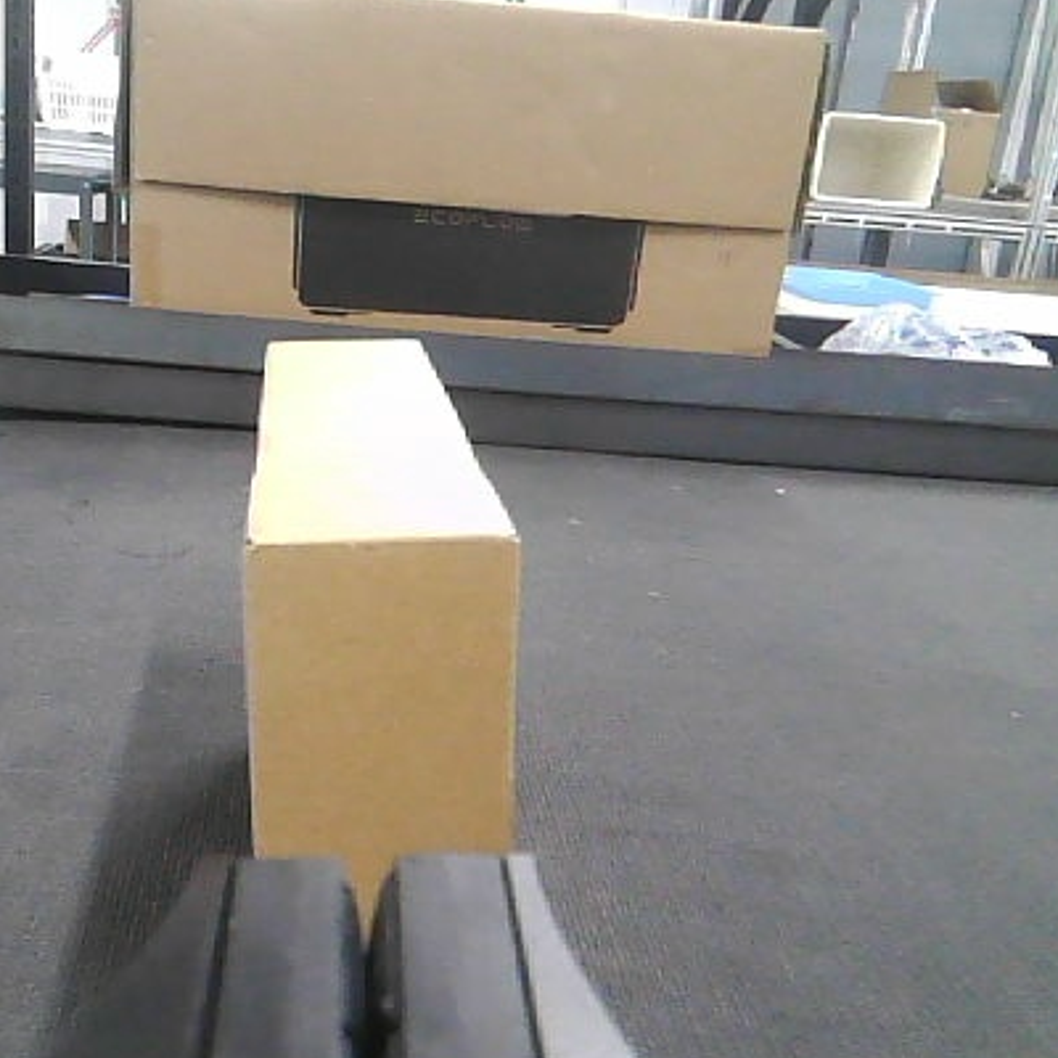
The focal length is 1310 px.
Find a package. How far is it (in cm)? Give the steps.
Location: (379, 628)
Edge pixels: (247, 634), (517, 634)
Size in the image = 517 - 247 = 270 px
Real size ≈ 5.2 cm
Depth = focal length * real size / size in the image = 1310 * 5.2 / 270 = 25.2 cm
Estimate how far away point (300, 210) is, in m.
0.92
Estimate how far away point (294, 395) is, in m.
0.37
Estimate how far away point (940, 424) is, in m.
0.96
